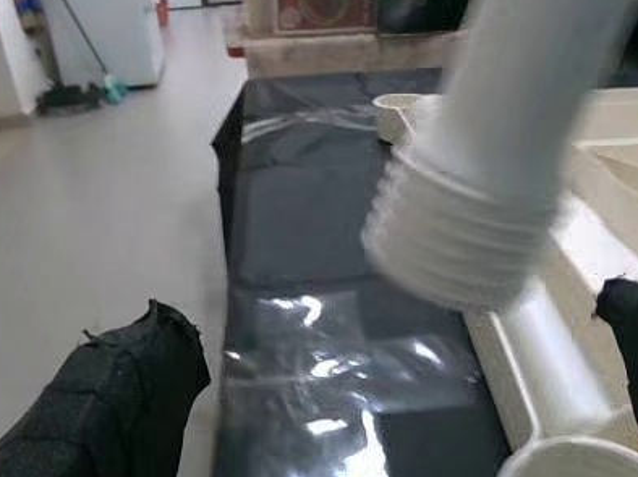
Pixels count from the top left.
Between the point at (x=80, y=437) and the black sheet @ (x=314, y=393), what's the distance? 23.6 cm.
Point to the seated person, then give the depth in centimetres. No seated person in view.
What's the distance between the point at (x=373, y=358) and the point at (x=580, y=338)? 9.8 cm.
